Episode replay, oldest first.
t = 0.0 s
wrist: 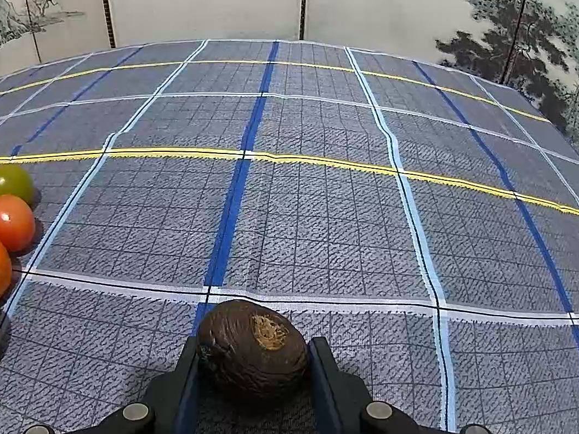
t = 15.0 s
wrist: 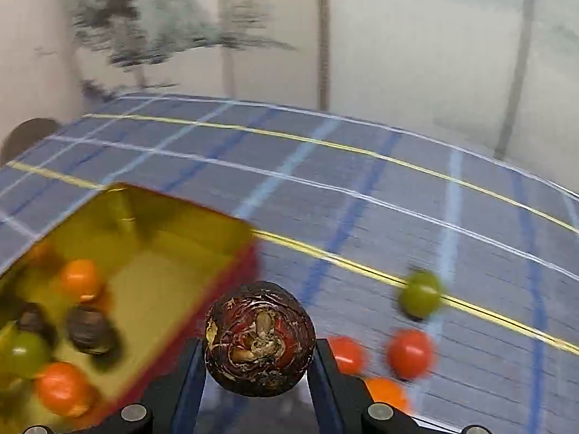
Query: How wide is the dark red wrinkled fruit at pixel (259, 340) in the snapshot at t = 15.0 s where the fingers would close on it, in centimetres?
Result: 3.7
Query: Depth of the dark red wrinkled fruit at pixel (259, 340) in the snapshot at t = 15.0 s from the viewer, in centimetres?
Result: 10.0
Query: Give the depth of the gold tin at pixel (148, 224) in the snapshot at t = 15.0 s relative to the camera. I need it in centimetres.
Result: 33.3
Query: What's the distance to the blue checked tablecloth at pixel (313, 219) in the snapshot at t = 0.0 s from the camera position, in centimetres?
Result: 17.5
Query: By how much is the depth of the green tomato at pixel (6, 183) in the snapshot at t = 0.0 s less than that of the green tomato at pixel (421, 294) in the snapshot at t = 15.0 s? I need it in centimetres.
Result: 6.1
